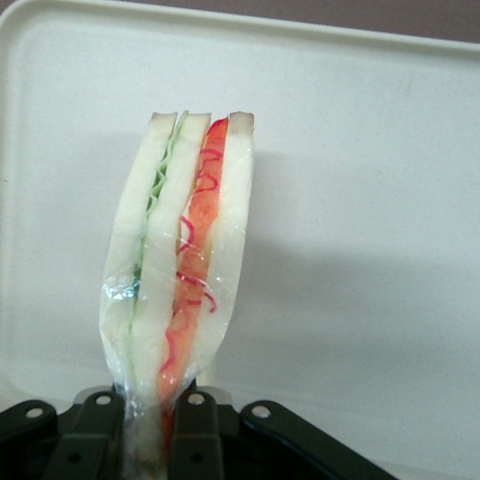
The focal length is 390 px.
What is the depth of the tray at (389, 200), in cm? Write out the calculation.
True size ≈ 22.2 cm
Opposite edges: (232, 394), (277, 21)
Size in the image = sqrt((277 - 232)^2 + (394 - 21)^2) = 376 px
Distance = focal length * true size / size in the image = 390 * 22.2 / 376 = 23.0 cm
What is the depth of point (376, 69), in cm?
20.8
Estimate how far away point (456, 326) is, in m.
0.23
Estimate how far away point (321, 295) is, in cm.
23.3
